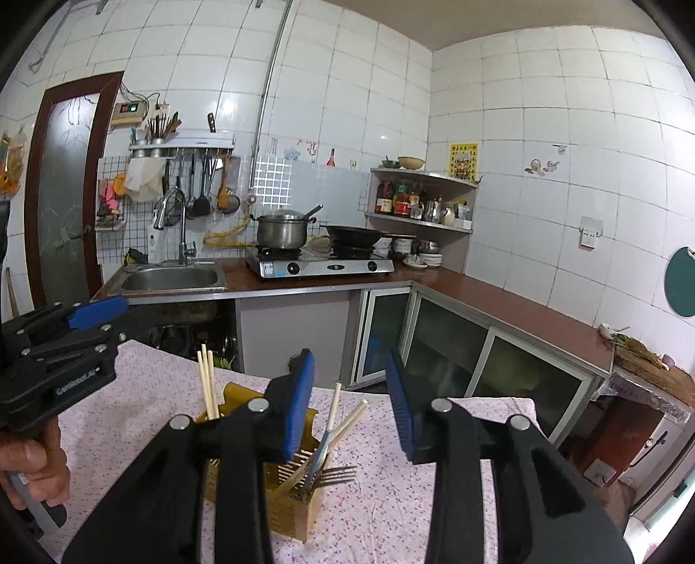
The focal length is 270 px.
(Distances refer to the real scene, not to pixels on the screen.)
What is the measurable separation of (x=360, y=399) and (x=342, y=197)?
145.9cm

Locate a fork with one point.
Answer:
[332, 475]

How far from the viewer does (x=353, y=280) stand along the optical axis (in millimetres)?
1260

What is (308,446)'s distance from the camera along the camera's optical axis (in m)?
0.246

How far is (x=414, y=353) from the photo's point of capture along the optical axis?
4.915 ft

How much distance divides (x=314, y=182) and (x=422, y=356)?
123.2 cm

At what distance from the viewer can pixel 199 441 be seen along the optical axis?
0.062 m

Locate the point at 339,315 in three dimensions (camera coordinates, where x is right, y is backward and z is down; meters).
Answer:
(-0.044, -1.327, 0.152)

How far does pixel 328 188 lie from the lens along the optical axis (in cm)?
163.8

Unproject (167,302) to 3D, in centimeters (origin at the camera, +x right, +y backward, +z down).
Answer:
(-71.0, -87.4, 6.9)

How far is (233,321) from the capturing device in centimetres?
101.4

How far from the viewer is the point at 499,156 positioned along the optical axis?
141.5 cm

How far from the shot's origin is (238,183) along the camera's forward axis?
4.339ft

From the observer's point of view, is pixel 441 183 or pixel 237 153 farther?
pixel 441 183

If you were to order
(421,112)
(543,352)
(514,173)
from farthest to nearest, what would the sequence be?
(421,112)
(514,173)
(543,352)

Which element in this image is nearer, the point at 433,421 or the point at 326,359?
the point at 433,421

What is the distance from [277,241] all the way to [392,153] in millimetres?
1197

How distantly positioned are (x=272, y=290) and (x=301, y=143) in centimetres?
98.2
